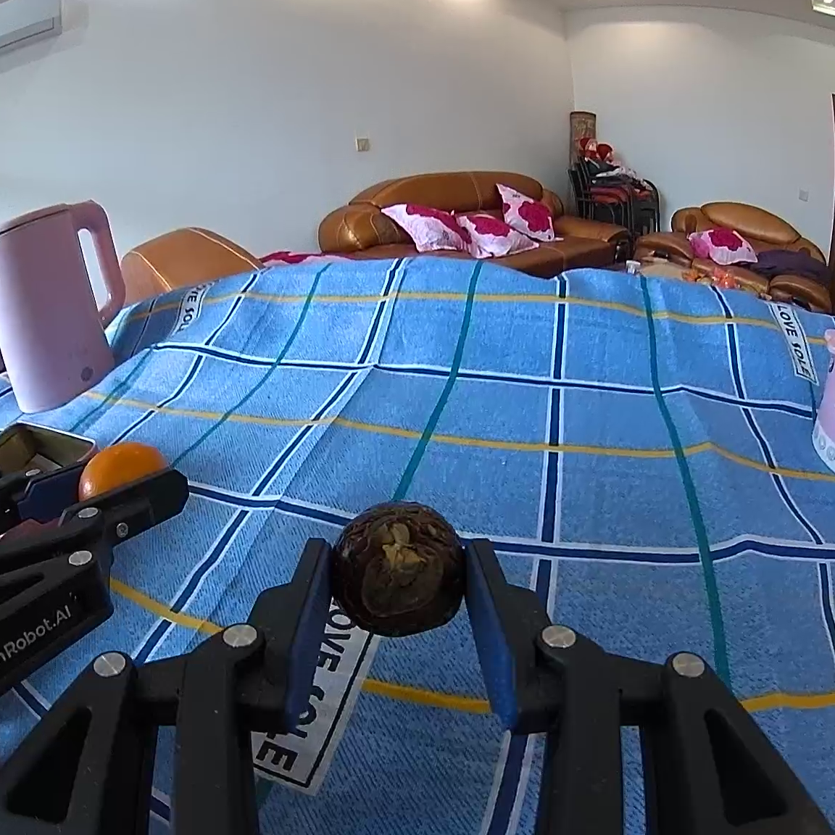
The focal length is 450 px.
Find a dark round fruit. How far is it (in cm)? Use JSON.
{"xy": [399, 559], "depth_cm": 10.4}
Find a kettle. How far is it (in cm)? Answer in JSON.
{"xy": [48, 327], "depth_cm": 35.2}
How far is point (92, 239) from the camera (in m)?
0.414
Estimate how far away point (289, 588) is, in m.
0.092
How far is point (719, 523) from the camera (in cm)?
17.3
